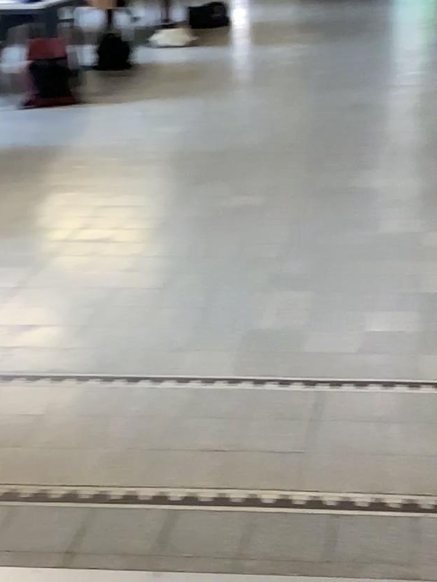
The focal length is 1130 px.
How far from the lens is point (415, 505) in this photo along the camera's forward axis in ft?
9.17

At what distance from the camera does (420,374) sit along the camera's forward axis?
352cm

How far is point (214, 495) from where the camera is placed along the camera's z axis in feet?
9.59

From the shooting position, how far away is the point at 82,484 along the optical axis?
9.89ft

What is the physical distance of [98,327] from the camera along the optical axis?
408 cm

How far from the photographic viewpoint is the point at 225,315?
410cm
